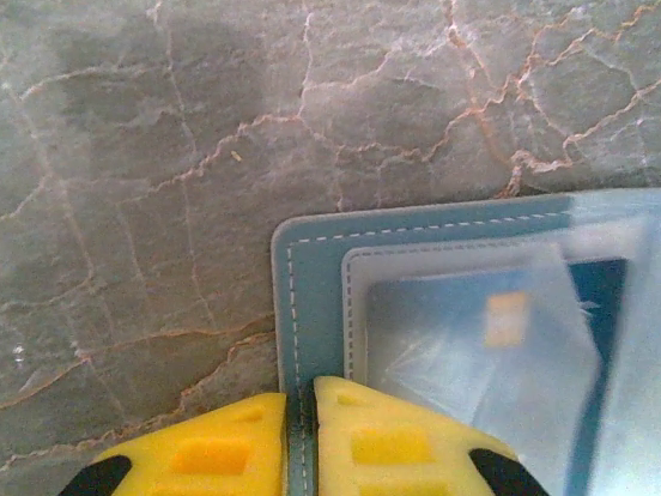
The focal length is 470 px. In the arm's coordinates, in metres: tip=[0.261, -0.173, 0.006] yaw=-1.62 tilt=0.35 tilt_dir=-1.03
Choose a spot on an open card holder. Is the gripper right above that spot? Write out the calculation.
Open card holder: at (317, 283)
Going straight down, the gripper lands at: (299, 398)
Gap right in the picture ≈ 0.004 m
Gap up in the picture ≈ 0.024 m
Picture right, in the arm's axes = (cos(yaw), sin(yaw)) = (cos(-1.62), sin(-1.62)) = (-0.049, -0.999)
Picture up, in the arm's axes = (-sin(yaw), cos(yaw)) = (0.999, -0.049)
Move = gap right * picture right + gap up * picture up = 0.004 * (-0.049, -0.999) + 0.024 * (0.999, -0.049) = (0.024, -0.005) m
Target = tip + move = (0.261, -0.173) + (0.024, -0.005) = (0.285, -0.178) m
Length of the move = sqrt(0.024^2 + (-0.005)^2) = 0.025 m
Lined up (within 0.02 m)? 0.025 >= 0.02, so no
